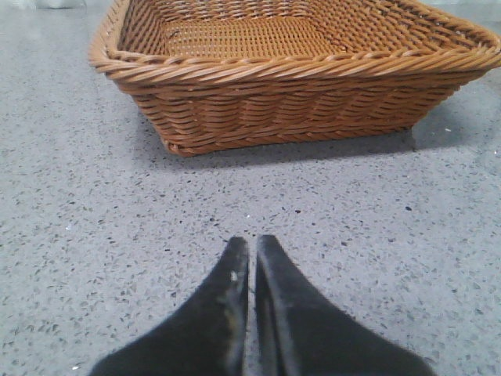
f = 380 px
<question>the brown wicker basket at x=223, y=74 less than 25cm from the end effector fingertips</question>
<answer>yes</answer>
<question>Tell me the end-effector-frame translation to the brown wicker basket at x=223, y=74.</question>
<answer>left by 1.1cm, up by 5.1cm, forward by 9.0cm</answer>
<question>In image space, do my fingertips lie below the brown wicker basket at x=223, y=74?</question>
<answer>yes</answer>
